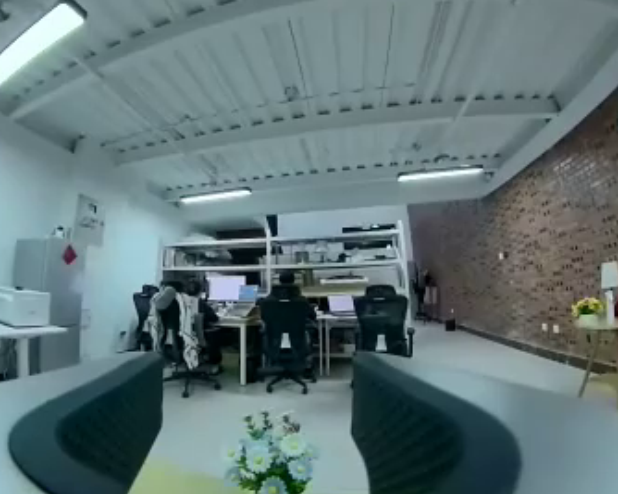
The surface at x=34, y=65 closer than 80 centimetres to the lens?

no

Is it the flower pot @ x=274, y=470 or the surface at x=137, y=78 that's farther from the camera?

the surface at x=137, y=78

